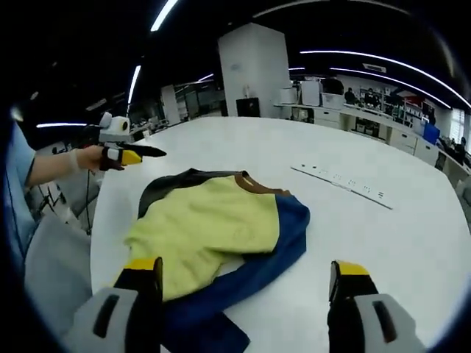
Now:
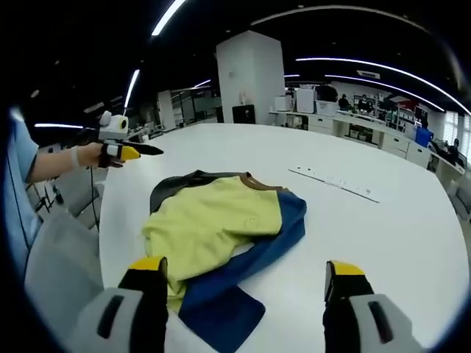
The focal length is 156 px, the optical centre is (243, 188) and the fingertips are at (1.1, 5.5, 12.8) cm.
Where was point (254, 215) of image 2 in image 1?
[247, 224]
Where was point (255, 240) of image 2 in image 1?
[246, 257]
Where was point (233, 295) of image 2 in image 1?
[217, 323]
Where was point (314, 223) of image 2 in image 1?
[318, 235]
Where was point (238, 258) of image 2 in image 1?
[225, 278]
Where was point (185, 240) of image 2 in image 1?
[168, 253]
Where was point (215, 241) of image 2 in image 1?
[200, 256]
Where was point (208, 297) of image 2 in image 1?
[189, 321]
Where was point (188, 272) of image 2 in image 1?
[167, 292]
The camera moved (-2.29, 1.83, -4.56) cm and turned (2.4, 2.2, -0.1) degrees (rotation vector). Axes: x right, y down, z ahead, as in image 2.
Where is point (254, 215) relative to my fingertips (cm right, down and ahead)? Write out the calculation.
Match in image 1: (247, 224)
Lens distortion: small
Corrected for the turn = (247, 224) rotated by (-2.4, -2.2, 0.1) degrees = (241, 231)
Shift in y = 231 - 215 = 16 px
Pixels from centre = 231 - 188 = 43 px
Depth = (focal length · move down - pixels from centre · move ahead) / shift = (156 · 1.83 - 43 · (-4.56)) / 16 = (285.48 - (-196.08)) / 16 = 481.56 / 16 = 30.1 cm
Right of the camera ≈ 2.1 cm
Down from the camera ≈ 5.4 cm
Offset = (right, down, depth) - fingertips = (2.1, 5.4, 30.1) - (1.1, 5.5, 12.8) = (1.0, -0.1, 17.3) cm
Between the fingers? no
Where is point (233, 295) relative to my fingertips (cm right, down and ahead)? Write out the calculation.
Match in image 1: (217, 323)
Lens distortion: too large to triangulate
Depth by eye ≈ 16.7 cm
Right of the camera ≈ -1.3 cm
Down from the camera ≈ 13.9 cm
Offset = (right, down, depth) - fingertips = (-1.3, 13.9, 16.7) - (1.1, 5.5, 12.8) = (-2.4, 8.4, 3.9) cm
Between the fingers? no
